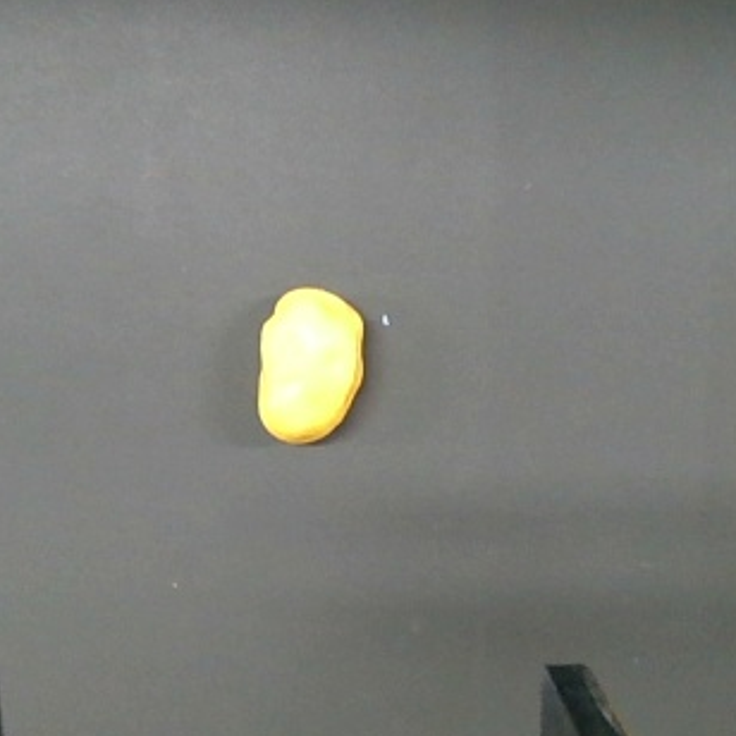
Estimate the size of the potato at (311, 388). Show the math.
Physical size ≈ 9.3 cm
Edge pixels: (309, 443), (315, 288)
Apparent size = √((315 − 309)² + (443 − 288)²) = 155 px
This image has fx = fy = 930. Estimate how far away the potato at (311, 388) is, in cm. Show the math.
Distance = focal length × physical size ÷ apparent size = 930 × 9.3 ÷ 155 = 55.8 cm
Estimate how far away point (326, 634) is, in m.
0.614
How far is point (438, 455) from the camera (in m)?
0.599
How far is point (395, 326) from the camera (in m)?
0.590
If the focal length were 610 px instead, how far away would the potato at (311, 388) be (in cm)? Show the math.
Distance = focal length × physical size ÷ apparent size = 610 × 9.3 ÷ 155 = 36.6 cm
